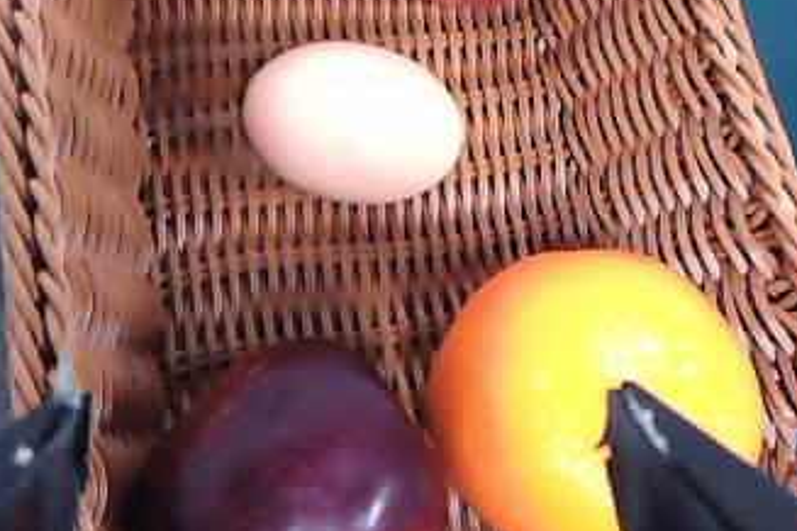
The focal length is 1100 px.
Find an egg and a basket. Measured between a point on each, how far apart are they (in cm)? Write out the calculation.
Egg: pixel (352, 120), depth ≈ 28.6 cm
Basket: pixel (162, 259), depth ≈ 30.2 cm
Difference across the image ≈ 6.4 cm
Depth difference = 30.2 − 28.6 = 1.6 cm
Straight-line distance = √(difference across the image² + depth difference²) = √(6.4² + 1.6²) = 6.6 cm
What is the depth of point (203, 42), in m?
0.330
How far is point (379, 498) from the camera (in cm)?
23.0
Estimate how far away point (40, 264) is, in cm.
24.3
